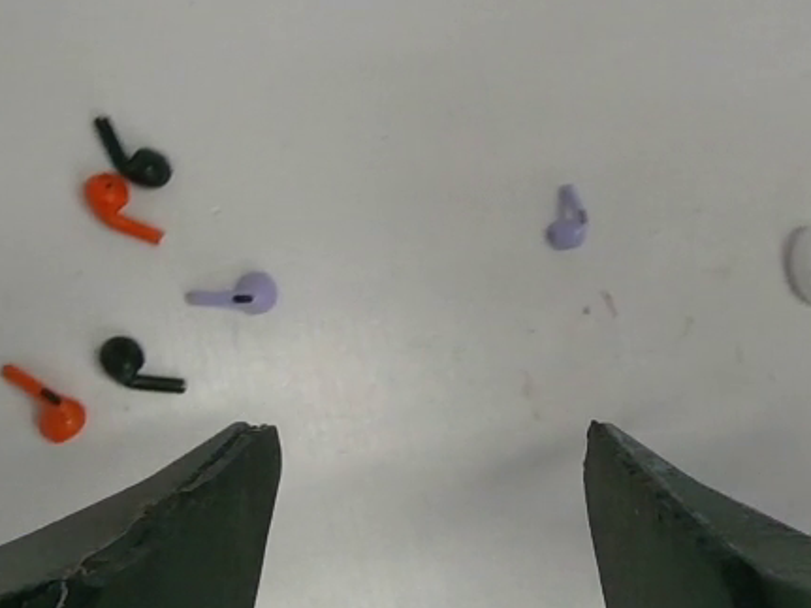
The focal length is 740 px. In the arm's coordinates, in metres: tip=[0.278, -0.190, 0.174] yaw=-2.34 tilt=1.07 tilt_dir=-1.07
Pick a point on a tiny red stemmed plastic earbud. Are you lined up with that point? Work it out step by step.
Tiny red stemmed plastic earbud: pixel (106, 191)
Spot straight below the gripper: (238, 433)
Error right in the picture ≈ -0.054 m
Error up in the picture ≈ 0.086 m
Picture right, in the arm's axes = (cos(yaw), sin(yaw)) = (cos(-2.34), sin(-2.34)) = (-0.696, -0.718)
Picture up, in the arm's axes = (-sin(yaw), cos(yaw)) = (0.718, -0.696)
Move = error right · picture right + error up · picture up = -0.054 · (-0.696, -0.718) + 0.086 · (0.718, -0.696) = (0.099, -0.021) m
New position = tip + move = (0.278, -0.190) + (0.099, -0.021) = (0.377, -0.211) m
Length of the move = √(0.099² + (-0.021)²) = 0.101 m
Lined up (within 0.02 m)? 0.101 ≥ 0.02, so no
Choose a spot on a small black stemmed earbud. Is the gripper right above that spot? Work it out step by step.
Small black stemmed earbud: pixel (147, 166)
Spot straight below the gripper: (238, 433)
Error right in the picture ≈ -0.040 m
Error up in the picture ≈ 0.098 m
Picture right, in the arm's axes = (cos(yaw), sin(yaw)) = (cos(-2.34), sin(-2.34)) = (-0.696, -0.718)
Picture up, in the arm's axes = (-sin(yaw), cos(yaw)) = (0.718, -0.696)
Move = error right · picture right + error up · picture up = -0.040 · (-0.696, -0.718) + 0.098 · (0.718, -0.696) = (0.098, -0.039) m
New position = tip + move = (0.278, -0.190) + (0.098, -0.039) = (0.376, -0.229) m
Length of the move = √(0.098² + (-0.039)²) = 0.105 m
Lined up (within 0.02 m)? 0.105 ≥ 0.02, so no
